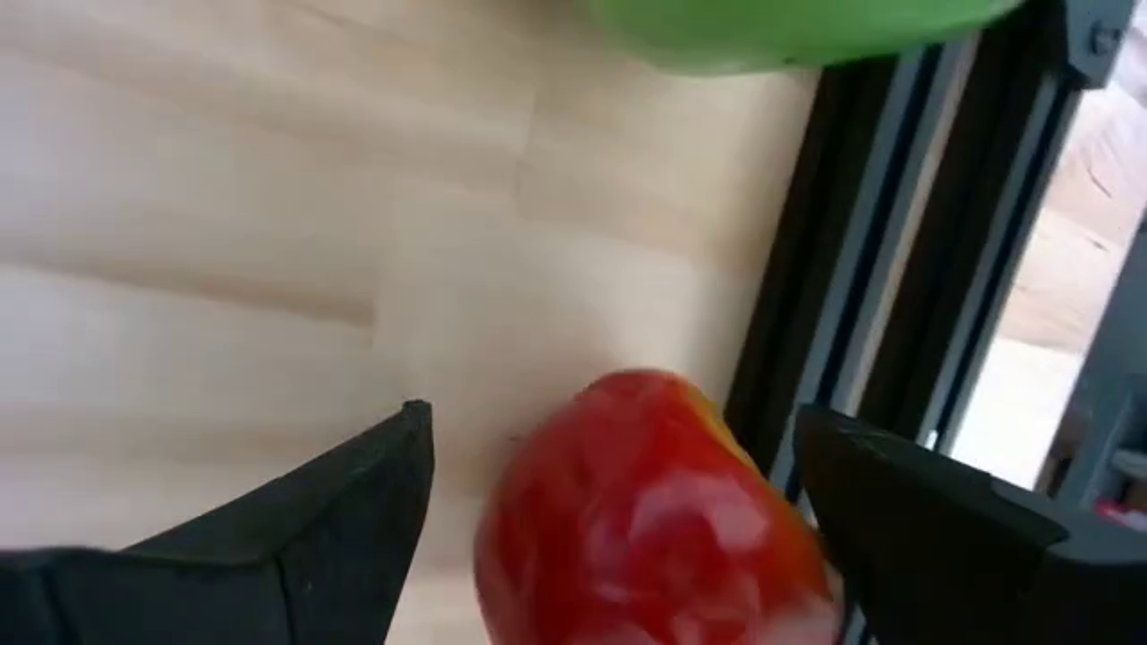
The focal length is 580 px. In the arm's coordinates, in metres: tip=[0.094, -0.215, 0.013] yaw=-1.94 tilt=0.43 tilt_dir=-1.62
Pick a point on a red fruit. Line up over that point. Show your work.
Red fruit: pixel (647, 520)
Going straight down, the gripper lands at: (625, 424)
Error right in the image ≈ -0.008 m (measured in the arm's xy plane; from this camera angle, the point appears right of the landing spot)
Error up in the image ≈ -0.006 m
Image right, in the arm's axes = (cos(yaw), sin(yaw)) = (cos(-1.94), sin(-1.94)) = (-0.361, -0.933)
Image up, in the arm's axes = (-sin(yaw), cos(yaw)) = (0.933, -0.361)
Move = error right · image right + error up · image up = -0.008 · (-0.361, -0.933) + (-0.006) · (0.933, -0.361) = (-0.003, 0.010) m
Goal = tip + move = (0.094, -0.215) + (-0.003, 0.010) = (0.091, -0.205) m
Length of the move = √((-0.003)² + 0.010²) = 0.010 m
Lined up to begin with (within 0.02 m)? 0.010 < 0.02, so yes
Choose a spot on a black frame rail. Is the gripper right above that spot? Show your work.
Black frame rail: pixel (843, 269)
Going straight down, the gripper lands at: (625, 424)
Error right in the image ≈ 0.057 m
Error up in the image ≈ 0.025 m
Image right, in the arm's axes = (cos(yaw), sin(yaw)) = (cos(-1.94), sin(-1.94)) = (-0.361, -0.933)
Image up, in the arm's axes = (-sin(yaw), cos(yaw)) = (0.933, -0.361)
Move = error right · image right + error up · image up = 0.057 · (-0.361, -0.933) + 0.025 · (0.933, -0.361) = (0.003, -0.062) m
Goal = tip + move = (0.094, -0.215) + (0.003, -0.062) = (0.097, -0.277) m
Length of the move = √(0.003² + (-0.062)²) = 0.062 m
Lined up (within 0.02 m)? 0.062 ≥ 0.02, so no
